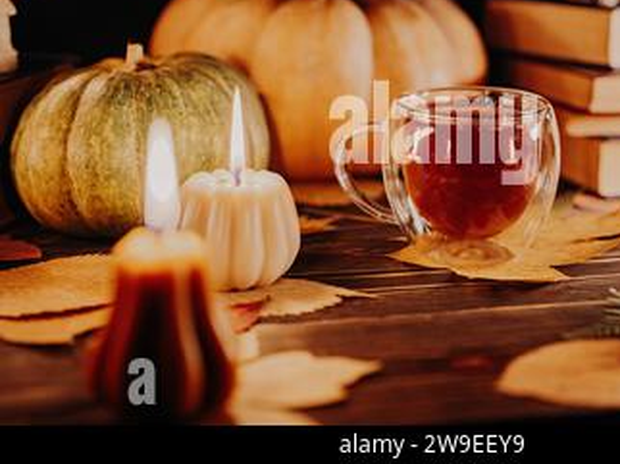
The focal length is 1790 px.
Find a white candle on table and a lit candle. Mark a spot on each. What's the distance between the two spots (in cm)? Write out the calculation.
White candle on table: at (243, 218), depth: about 91.7 cm
Lit candle: at (160, 312), depth: about 78.0 cm
Difference in the image plane: about 4.2 cm
Depth difference = 91.7 - 78.0 = 13.7 cm
Total distance = sqrt(difference in the image plane^2 + depth difference^2) = sqrt(4.2^2 + 13.7^2) = 14.3 cm
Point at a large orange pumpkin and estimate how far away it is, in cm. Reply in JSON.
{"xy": [320, 49], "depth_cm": 111.8}
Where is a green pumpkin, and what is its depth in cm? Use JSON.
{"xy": [112, 135], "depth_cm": 99.9}
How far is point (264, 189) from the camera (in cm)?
92.5
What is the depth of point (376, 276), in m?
0.960
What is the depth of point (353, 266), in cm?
97.6
